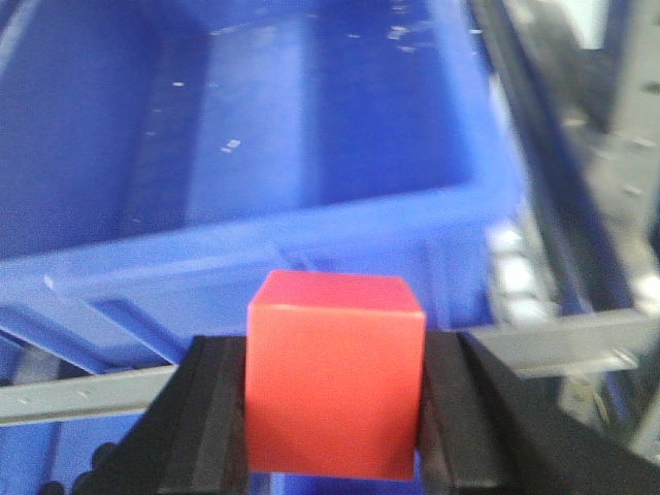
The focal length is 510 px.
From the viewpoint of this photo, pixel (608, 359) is 36.8 cm away.
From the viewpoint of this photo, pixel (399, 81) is 53.3 cm away.
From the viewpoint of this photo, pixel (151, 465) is 7.5 cm away.
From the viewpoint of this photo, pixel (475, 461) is 8.5 cm away.
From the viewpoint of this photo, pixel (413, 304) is 10.2 cm away.
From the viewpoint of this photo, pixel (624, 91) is 35.9 cm away.
